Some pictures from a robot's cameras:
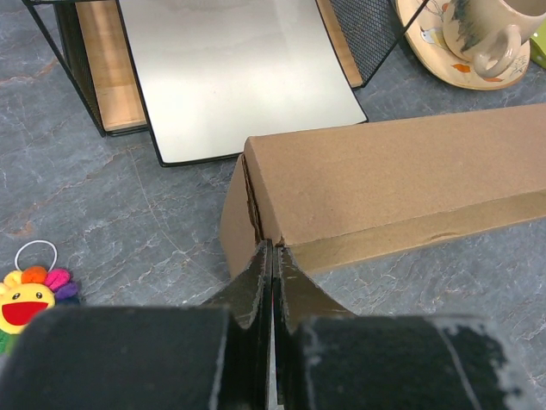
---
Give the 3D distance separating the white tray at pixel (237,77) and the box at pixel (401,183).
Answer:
245 mm
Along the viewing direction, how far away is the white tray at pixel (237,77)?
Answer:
349 mm
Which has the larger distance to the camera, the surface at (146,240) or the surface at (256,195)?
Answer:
The surface at (146,240)
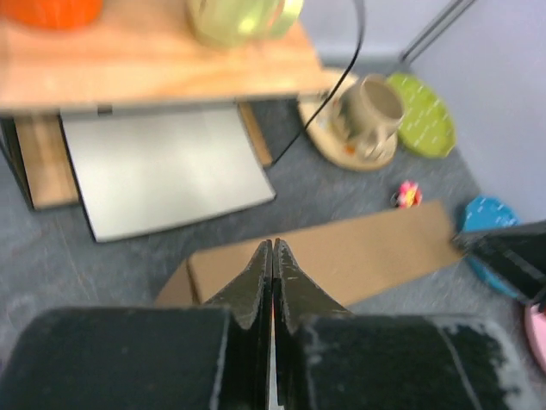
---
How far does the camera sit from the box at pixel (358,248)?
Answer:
266 mm
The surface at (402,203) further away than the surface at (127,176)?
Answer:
Yes
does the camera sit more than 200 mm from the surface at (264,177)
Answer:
Yes
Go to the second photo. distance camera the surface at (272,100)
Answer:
548 mm
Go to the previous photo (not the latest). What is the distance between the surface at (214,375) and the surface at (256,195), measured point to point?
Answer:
128 mm
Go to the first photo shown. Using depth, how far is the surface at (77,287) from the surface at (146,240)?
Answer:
68 mm
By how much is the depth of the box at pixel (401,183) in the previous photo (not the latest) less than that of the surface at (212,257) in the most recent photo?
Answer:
53 mm
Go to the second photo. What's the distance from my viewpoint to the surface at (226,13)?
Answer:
277 mm
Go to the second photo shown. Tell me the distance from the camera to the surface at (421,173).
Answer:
639 mm
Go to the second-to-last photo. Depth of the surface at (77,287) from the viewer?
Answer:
286 mm
